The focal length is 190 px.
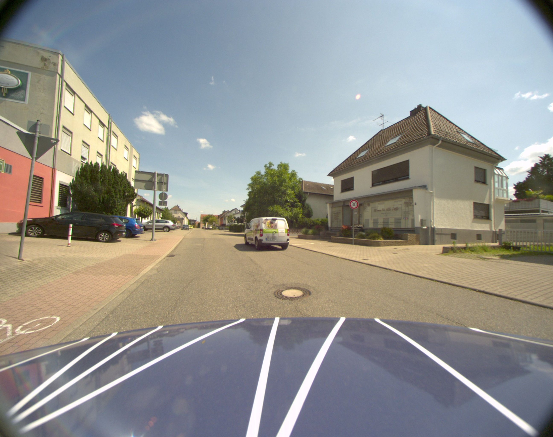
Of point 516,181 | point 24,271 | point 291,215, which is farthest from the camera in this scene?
point 516,181

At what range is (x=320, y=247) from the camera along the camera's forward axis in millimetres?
12376

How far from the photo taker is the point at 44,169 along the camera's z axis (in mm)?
11460

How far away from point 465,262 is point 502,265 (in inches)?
35.5

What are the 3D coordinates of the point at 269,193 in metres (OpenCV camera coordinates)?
(-1.02, -3.38, 24.45)

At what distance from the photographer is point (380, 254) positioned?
375 inches

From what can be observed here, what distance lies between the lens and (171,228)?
2607 cm

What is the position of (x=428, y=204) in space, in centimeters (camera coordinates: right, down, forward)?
(1043, -111, 1346)

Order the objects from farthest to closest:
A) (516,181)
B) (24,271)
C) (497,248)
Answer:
(516,181) → (497,248) → (24,271)

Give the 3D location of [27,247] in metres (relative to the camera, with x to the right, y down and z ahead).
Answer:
(-9.77, 1.05, 7.58)

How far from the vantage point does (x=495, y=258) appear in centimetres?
803

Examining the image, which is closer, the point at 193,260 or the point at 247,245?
the point at 193,260

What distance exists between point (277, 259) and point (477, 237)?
58.5 ft

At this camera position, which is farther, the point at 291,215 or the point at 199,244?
the point at 291,215

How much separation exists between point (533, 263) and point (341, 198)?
15095 millimetres

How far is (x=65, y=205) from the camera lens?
13.5 metres

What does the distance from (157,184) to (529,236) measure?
21.6 m

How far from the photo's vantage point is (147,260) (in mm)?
7936

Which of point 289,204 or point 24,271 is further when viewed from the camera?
point 289,204

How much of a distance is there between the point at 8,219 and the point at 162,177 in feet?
23.5

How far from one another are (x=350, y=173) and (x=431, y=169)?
7.61 m

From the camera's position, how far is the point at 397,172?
617 inches

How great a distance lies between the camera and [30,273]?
197 inches
